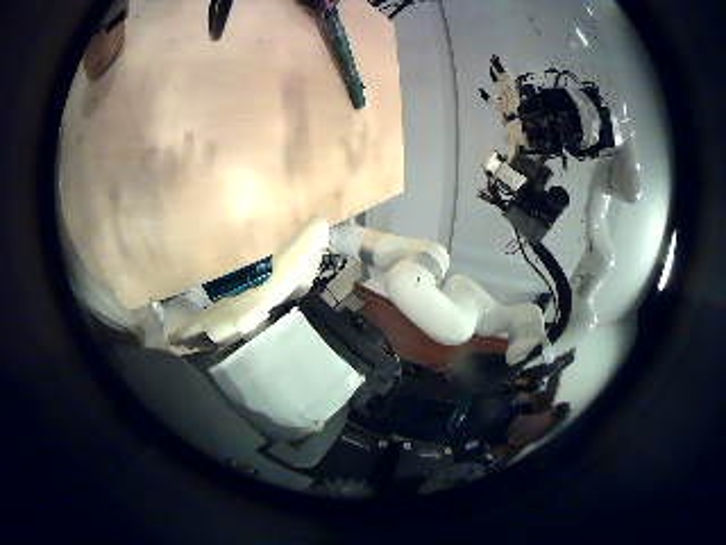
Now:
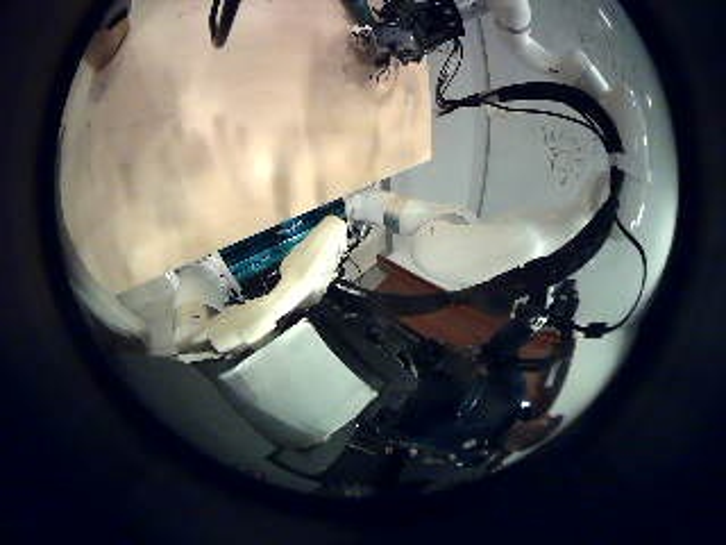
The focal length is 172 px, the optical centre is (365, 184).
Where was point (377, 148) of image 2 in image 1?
[352, 178]
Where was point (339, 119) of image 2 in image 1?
[317, 150]
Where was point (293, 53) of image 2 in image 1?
[277, 83]
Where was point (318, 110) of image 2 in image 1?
[298, 141]
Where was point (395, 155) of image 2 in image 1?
[369, 184]
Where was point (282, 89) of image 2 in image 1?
[264, 119]
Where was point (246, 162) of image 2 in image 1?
[225, 190]
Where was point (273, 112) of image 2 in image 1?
[254, 142]
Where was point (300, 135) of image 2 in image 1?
[279, 165]
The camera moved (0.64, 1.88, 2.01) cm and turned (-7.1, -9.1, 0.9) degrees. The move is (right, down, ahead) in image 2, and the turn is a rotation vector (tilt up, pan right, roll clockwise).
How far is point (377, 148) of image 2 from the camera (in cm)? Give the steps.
Match in image 1: (352, 178)
Lens distortion: small
Without the rotation = (352, 178) rotated by (7.1, 9.1, -0.9) degrees = (379, 156)
Parallax in y = 156 - 148 = 8 px, too small to triangulate
Depth ≈ 45.9 cm
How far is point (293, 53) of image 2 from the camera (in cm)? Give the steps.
Match in image 1: (277, 83)
Lens distortion: too large to triangulate
Depth ≈ 25.6 cm
